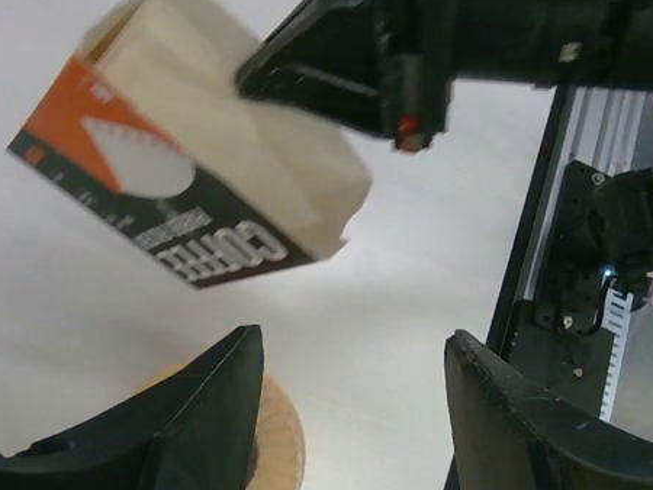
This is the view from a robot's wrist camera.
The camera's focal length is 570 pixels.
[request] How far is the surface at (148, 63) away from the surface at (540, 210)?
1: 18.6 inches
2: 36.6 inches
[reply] 1
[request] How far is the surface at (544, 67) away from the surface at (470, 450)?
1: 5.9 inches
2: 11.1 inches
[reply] 1
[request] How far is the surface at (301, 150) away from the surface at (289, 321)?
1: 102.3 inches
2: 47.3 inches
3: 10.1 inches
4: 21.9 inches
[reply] 3
